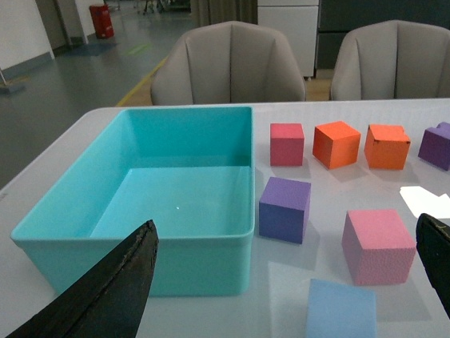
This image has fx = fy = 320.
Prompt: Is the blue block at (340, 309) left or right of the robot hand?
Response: Should be right.

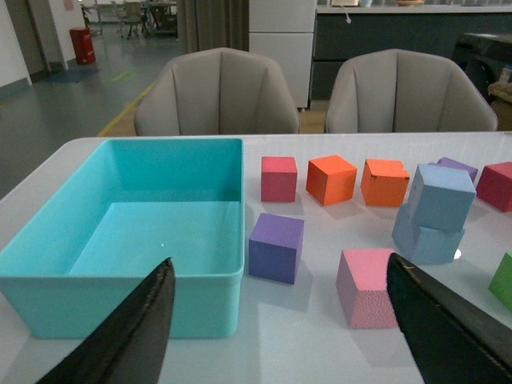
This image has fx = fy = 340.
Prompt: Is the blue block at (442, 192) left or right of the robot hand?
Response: Should be right.

